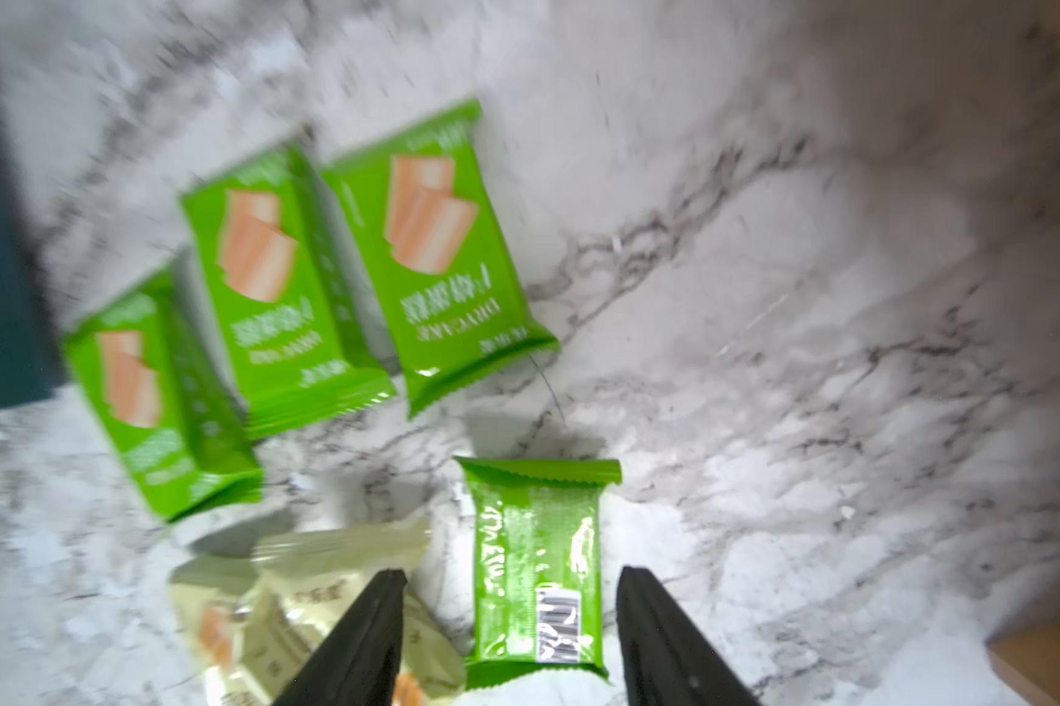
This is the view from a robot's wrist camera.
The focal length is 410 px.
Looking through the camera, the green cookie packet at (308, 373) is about 13.2 centimeters away.
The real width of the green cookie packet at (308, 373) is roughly 4.3 centimeters.
